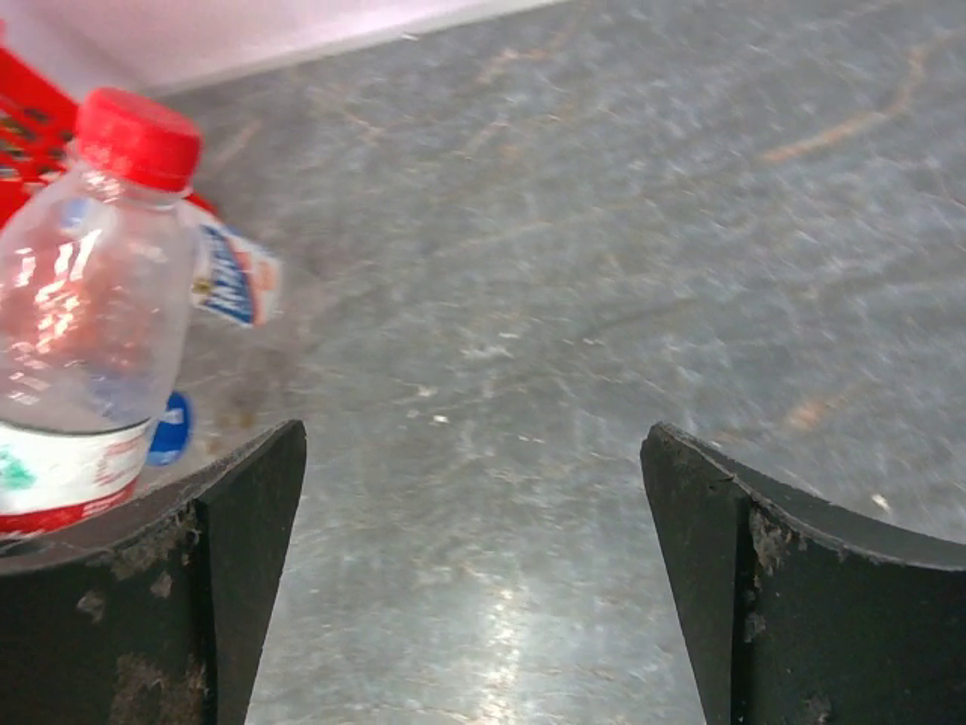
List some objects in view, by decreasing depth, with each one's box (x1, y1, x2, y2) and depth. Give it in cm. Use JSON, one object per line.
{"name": "blue bottle cap", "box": [146, 391, 193, 467], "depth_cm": 41.3}
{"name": "clear plastic bottle", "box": [0, 89, 201, 535], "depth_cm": 18.9}

